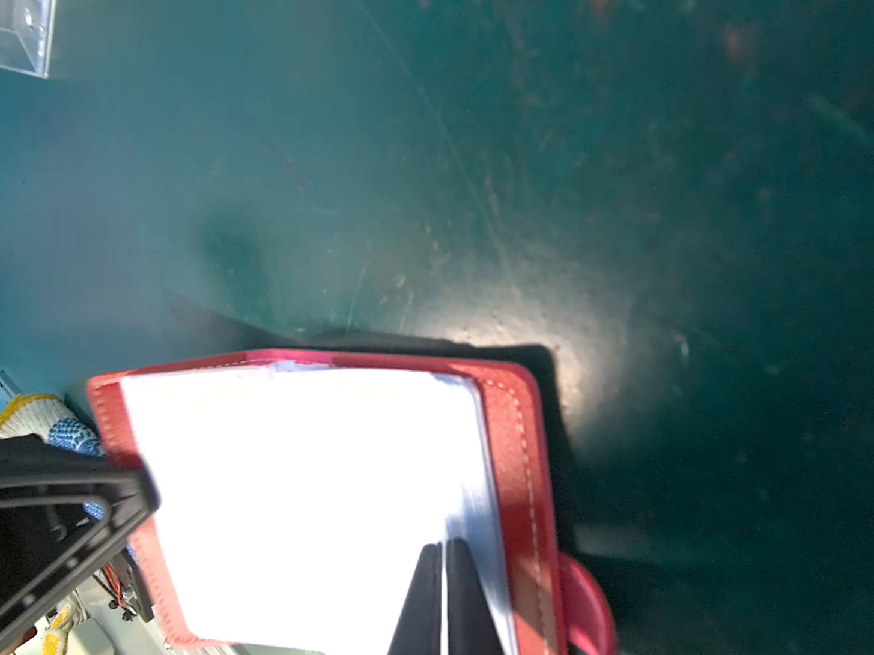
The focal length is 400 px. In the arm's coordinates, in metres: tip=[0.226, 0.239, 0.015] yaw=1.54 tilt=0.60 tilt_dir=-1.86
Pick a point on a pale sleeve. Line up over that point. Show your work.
Pale sleeve: at (295, 487)
Going straight down, the gripper lands at: (472, 554)
Gap right in the image ≈ -0.052 m
Gap up in the image ≈ 0.004 m
Image right, in the arm's axes = (cos(yaw), sin(yaw)) = (cos(1.54), sin(1.54)) = (0.031, 1.000)
Image up, in the arm's axes = (-sin(yaw), cos(yaw)) = (-1.000, 0.031)
Move = gap right * image right + gap up * image up = -0.052 * (0.031, 1.000) + 0.004 * (-1.000, 0.031) = (-0.006, -0.052) m
New position = tip + move = (0.226, 0.239) + (-0.006, -0.052) = (0.220, 0.187) m
Distance to move = sqrt((-0.006)^2 + (-0.052)^2) = 0.052 m
Already lined up (within 0.02 m)? 0.052 >= 0.02, so no
